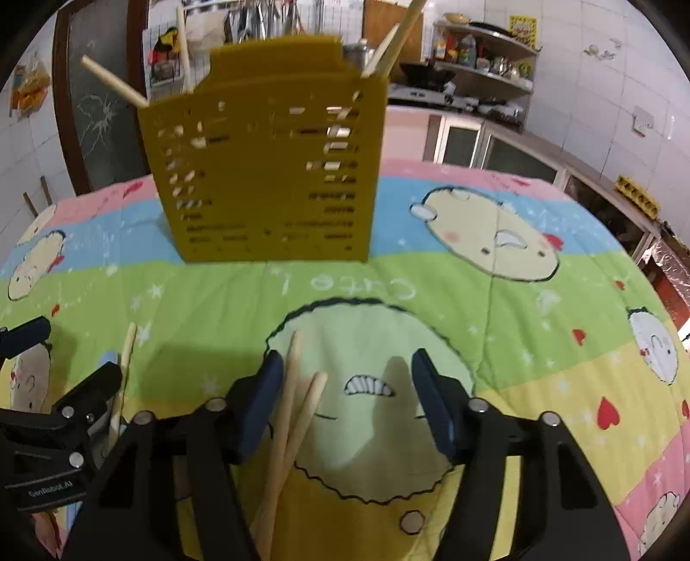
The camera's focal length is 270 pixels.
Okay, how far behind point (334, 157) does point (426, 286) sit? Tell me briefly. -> The depth gap between point (334, 157) and the farther point (426, 286) is 1.3 inches.
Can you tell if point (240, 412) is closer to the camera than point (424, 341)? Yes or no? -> Yes
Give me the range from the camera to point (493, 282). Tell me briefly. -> Point (493, 282) is at a depth of 7.0 inches.
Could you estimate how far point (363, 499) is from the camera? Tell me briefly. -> The range from the camera to point (363, 499) is 3.4 inches.
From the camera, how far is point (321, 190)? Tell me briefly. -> The camera sees point (321, 190) at a depth of 6.2 inches.
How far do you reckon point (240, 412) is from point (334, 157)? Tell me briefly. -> Measured point to point, point (240, 412) and point (334, 157) are 5.3 inches apart.
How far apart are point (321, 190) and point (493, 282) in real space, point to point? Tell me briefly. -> The actual distance between point (321, 190) and point (493, 282) is close to 5.5 inches.
